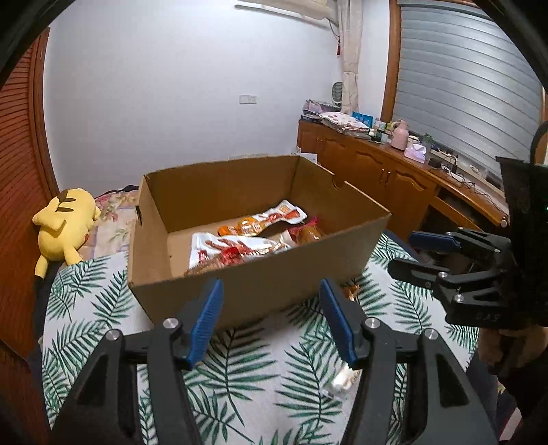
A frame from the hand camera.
The image puts the point at 176,267 at a depth of 30 centimetres.
The image puts the point at 239,147 at a depth of 197 centimetres.
The image puts the point at 357,342 at a depth of 7 centimetres.
